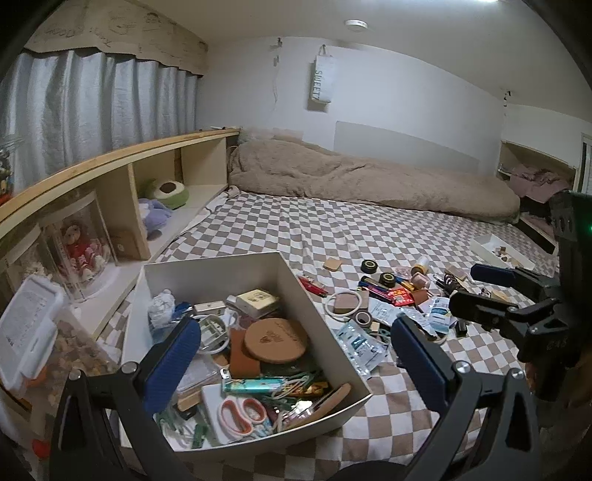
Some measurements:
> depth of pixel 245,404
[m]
0.249 metres.
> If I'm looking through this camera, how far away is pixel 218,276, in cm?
40.8 centimetres, roughly.
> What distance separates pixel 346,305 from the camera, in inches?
Pixel 346,305 sits about 18.8 inches away.
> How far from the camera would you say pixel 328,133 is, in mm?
Maybe 1233 millimetres.
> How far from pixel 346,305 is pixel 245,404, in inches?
Looks like 11.9 inches.
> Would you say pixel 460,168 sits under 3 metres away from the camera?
Yes.
